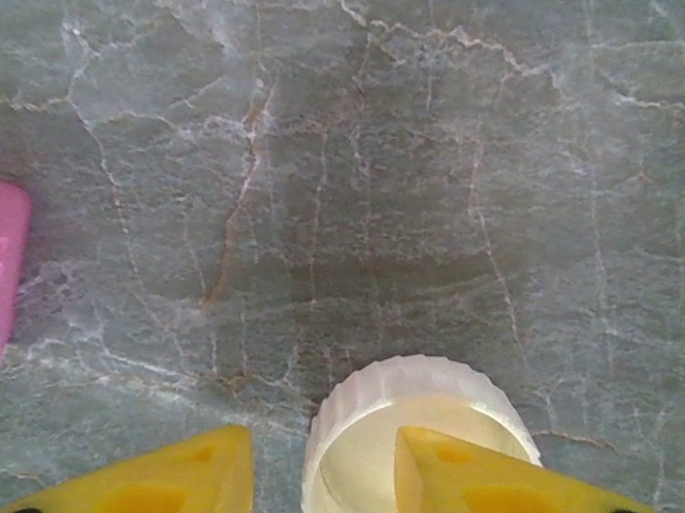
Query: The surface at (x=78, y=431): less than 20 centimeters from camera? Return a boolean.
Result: true
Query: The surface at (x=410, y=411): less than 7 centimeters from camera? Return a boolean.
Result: false
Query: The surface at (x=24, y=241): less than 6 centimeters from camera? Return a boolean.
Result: false
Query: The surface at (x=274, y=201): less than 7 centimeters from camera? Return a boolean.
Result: false
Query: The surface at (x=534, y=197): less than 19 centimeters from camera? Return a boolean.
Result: true
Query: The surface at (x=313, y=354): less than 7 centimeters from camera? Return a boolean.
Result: false
